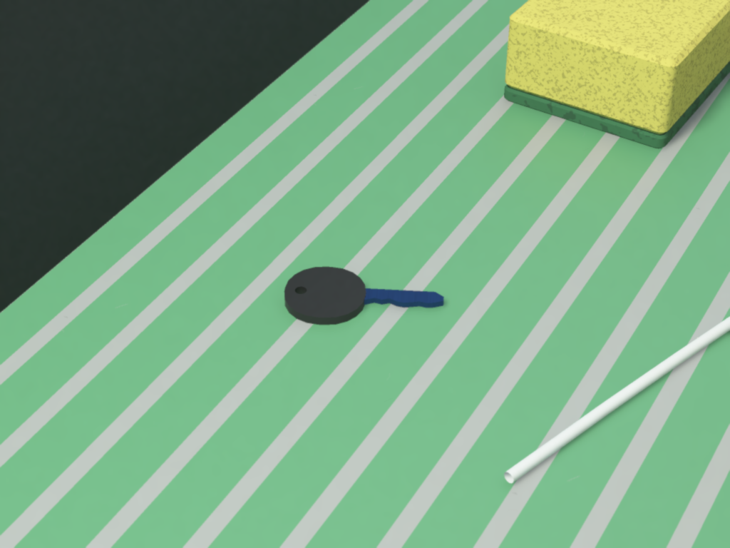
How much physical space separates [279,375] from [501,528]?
9.1 cm

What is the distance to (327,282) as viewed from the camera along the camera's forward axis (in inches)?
19.29

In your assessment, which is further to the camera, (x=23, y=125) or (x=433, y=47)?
(x=23, y=125)

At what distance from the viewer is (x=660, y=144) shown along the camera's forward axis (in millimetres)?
560

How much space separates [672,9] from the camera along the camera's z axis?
570mm

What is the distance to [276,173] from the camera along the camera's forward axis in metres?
0.547

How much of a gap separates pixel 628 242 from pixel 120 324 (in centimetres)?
17.9

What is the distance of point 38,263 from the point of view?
75.6 cm

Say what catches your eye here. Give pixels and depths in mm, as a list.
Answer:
- key (343,296): 484 mm

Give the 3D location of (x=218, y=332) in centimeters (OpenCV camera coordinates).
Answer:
(-4.8, 1.9, 47.4)

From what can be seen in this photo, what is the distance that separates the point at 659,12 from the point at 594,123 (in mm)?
50

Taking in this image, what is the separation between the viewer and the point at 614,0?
57.6 centimetres

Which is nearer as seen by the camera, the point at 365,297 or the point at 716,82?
the point at 365,297

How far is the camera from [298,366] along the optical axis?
0.461 m

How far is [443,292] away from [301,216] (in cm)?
6.5

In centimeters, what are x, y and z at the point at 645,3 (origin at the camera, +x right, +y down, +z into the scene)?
(11.1, -10.6, 57.3)

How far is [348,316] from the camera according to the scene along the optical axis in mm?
478

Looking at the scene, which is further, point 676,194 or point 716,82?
point 716,82
